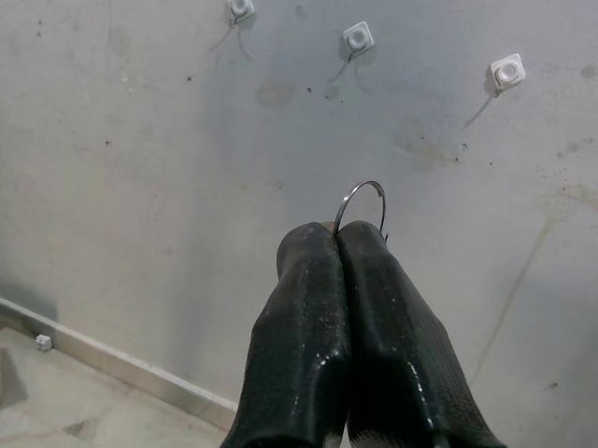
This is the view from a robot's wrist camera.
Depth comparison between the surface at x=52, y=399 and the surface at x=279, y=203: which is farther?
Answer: The surface at x=52, y=399.
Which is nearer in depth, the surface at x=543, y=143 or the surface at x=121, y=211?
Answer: The surface at x=543, y=143.
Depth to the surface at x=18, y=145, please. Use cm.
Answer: 91.6 centimeters.
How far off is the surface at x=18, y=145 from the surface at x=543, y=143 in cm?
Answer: 112.2 centimeters.
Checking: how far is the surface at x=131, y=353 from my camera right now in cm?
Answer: 101.2 centimeters.
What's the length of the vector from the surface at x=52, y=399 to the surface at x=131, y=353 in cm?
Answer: 20.3 centimeters.
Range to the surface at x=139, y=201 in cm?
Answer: 86.9 centimeters.
